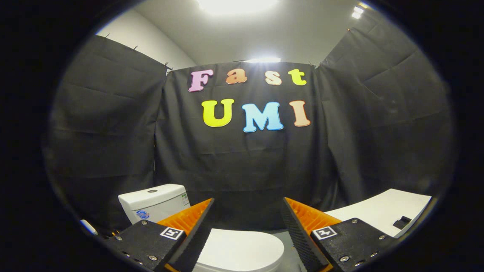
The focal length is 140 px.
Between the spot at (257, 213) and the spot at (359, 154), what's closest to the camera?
spot at (359, 154)

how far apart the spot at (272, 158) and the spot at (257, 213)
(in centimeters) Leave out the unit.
53

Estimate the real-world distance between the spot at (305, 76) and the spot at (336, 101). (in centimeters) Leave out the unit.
59

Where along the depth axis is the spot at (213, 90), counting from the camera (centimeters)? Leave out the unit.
138

